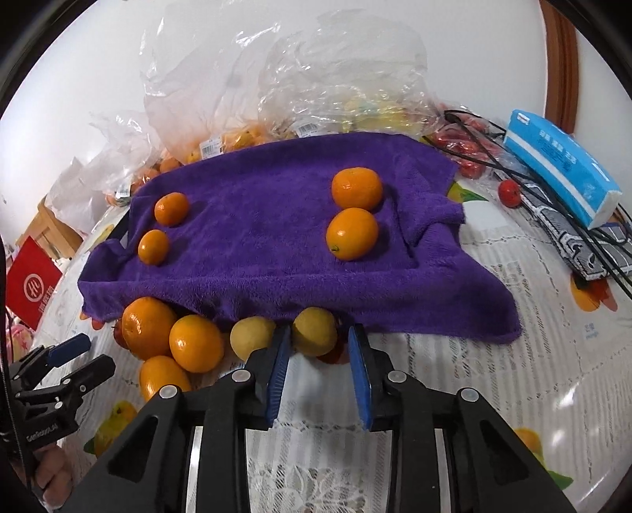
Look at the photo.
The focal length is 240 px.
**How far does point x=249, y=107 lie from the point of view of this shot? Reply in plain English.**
Estimated at 0.277 m.

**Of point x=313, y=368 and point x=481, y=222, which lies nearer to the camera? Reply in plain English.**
Going with point x=313, y=368.

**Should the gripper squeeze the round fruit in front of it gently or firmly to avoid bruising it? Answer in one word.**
Gently

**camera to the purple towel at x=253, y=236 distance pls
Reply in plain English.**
Around 0.193 m.

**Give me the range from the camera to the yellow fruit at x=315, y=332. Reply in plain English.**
It's 0.115 m away.

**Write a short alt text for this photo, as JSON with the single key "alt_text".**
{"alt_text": "A black gripper with blue tips reaches toward fruit on and around a purple towel on a table."}

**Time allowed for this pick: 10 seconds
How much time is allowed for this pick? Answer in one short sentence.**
The pick is allowed 10 seconds.

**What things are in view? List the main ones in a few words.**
Oranges, brownish-yellow fruit, purple towel, plastic bags, blue-and-white packet, black cables, gripper

